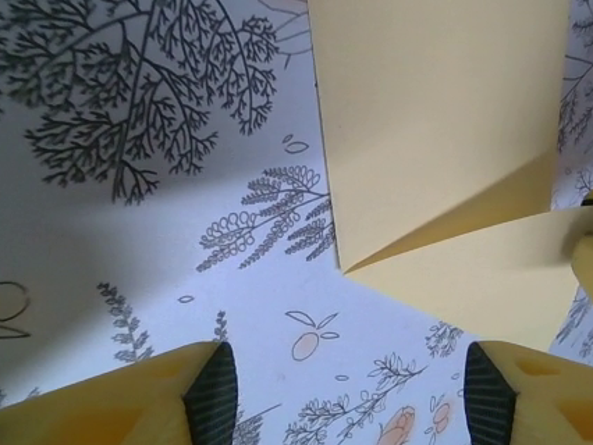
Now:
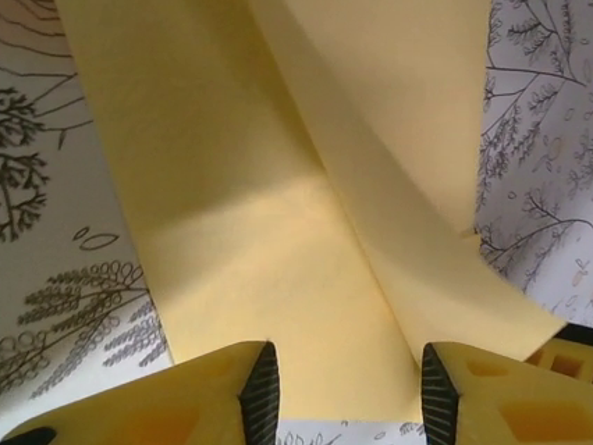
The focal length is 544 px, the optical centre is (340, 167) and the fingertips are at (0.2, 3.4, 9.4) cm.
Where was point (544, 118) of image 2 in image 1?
out of view
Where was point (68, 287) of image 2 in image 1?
[274, 180]
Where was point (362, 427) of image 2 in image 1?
[447, 361]
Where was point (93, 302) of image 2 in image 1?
[286, 197]
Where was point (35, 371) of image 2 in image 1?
[245, 246]
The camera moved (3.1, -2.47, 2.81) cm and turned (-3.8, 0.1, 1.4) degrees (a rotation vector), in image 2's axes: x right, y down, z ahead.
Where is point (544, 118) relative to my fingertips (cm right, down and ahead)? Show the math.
Same point in image 1: out of view, so can't triangulate
Depth ~ 18.7 cm
Right of the camera = (x - centre x) * depth / focal length = (544 - 340) * 18.7 / 544 = 7.0 cm
Down from the camera = (y - centre y) * depth / focal length = (118 - 167) * 18.7 / 544 = -1.7 cm
From the fingertips = (right, down, depth) - fingertips = (7.0, -1.7, 18.7) - (0.2, 3.4, 9.4) = (6.8, -5.1, 9.3) cm
Between the fingers? no
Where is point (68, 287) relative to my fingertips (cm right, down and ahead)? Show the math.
Same point in image 1: (274, 180)
Lens distortion: small
Without the rotation = (274, 180) rotated by (3.8, -0.1, -1.4) degrees = (273, 146)
Shift in x = 273 - 68 = 205 px
Pixels from centre = 273 - 340 = -67 px
Depth = (focal length * move right - pixels from centre * move ahead) / shift = (544 * 3.1 - (-67) * 2.81) / 205 = (1686.4 - (-188.27)) / 205 = 1874.67 / 205 = 9.1 cm
Right of the camera = (x - centre x) * depth / focal length = (68 - 340) * 9.1 / 544 = -4.5 cm
Down from the camera = (y - centre y) * depth / focal length = (287 - 167) * 9.1 / 544 = 2.0 cm
From the fingertips = (right, down, depth) - fingertips = (-4.5, 2.0, 9.1) - (0.2, 3.4, 9.4) = (-4.7, -1.4, -0.3) cm
Between the fingers? maybe
